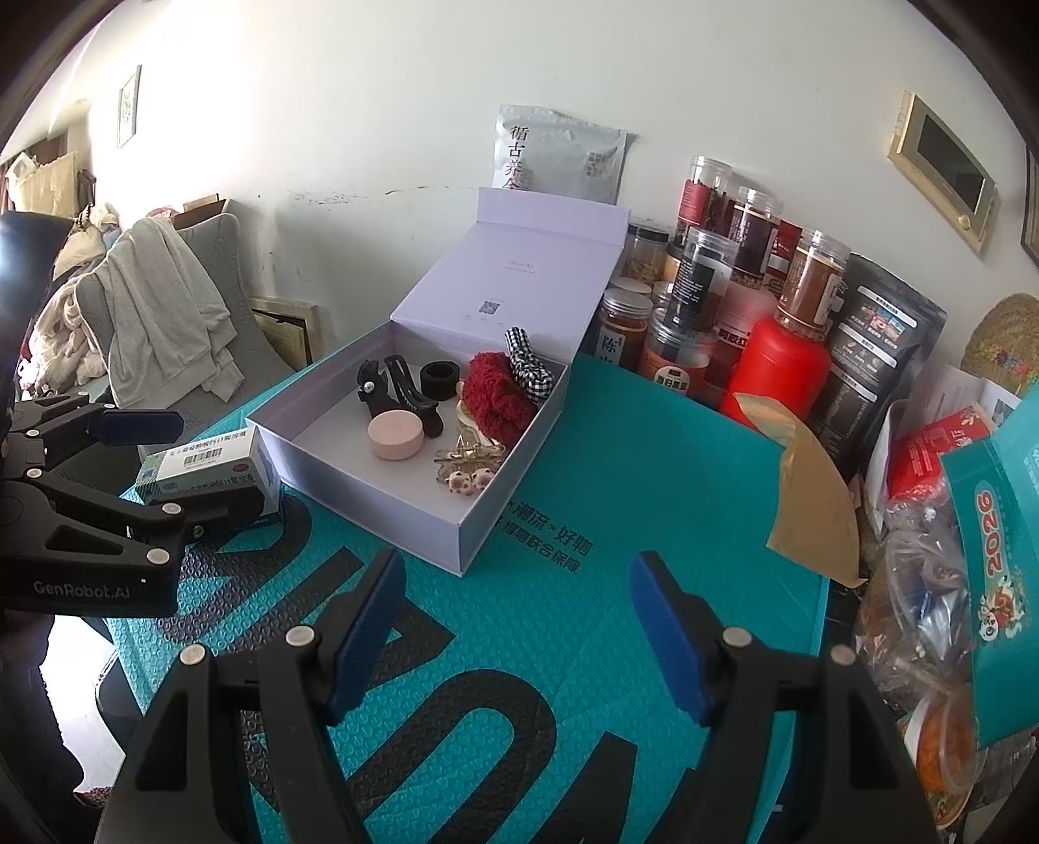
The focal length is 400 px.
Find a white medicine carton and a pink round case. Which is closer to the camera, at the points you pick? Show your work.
White medicine carton: at (208, 474), depth ≈ 23.0 cm
Pink round case: at (397, 437), depth ≈ 34.4 cm
Comparison: 23.0 < 34.4
Answer: white medicine carton
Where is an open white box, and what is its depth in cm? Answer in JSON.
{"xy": [364, 494], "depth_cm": 26.4}
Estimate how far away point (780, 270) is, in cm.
43.6
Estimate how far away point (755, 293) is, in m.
0.392
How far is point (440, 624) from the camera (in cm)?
24.7
